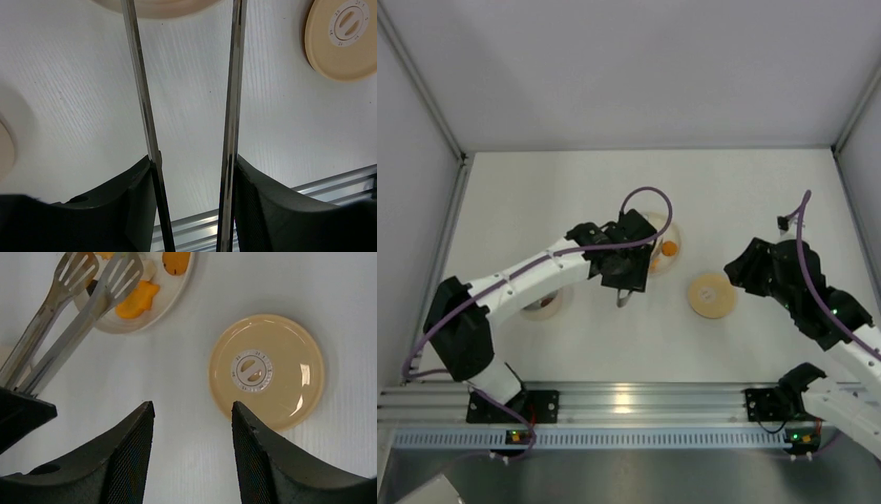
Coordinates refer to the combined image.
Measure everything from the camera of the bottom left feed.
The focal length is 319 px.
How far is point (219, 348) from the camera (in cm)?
33.3
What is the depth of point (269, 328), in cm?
30.9
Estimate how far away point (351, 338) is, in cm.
28.4
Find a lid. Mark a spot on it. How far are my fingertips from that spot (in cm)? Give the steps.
Where the fingertips would meet: pixel (190, 406), depth: about 14.9 cm
Lid: pixel (266, 371), depth: about 31.0 cm
Ahead = object depth - fingertip depth = 31.0 - 14.9 = 16.1 cm
Right of the fingertips: about 7.0 cm
Down from the fingertips: about -1.2 cm
Total distance = sqrt(ahead^2 + right^2 + down^2) = sqrt(16.1^2 + 7.0^2 + (-1.2)^2) = 17.6 cm
